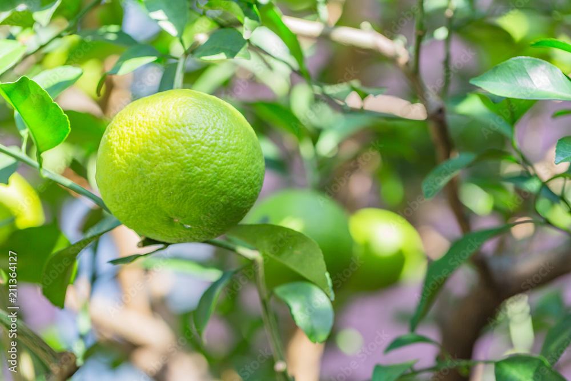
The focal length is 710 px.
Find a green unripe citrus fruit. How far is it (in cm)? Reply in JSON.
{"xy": [179, 167], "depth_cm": 27.2}
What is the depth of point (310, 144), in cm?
49.3
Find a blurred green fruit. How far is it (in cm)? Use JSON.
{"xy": [309, 224], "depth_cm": 37.4}
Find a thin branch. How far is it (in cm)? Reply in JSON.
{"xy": [349, 37], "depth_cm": 38.2}
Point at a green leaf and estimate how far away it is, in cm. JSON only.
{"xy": [449, 267], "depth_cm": 33.5}
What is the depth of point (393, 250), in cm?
43.5
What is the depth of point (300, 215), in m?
0.377
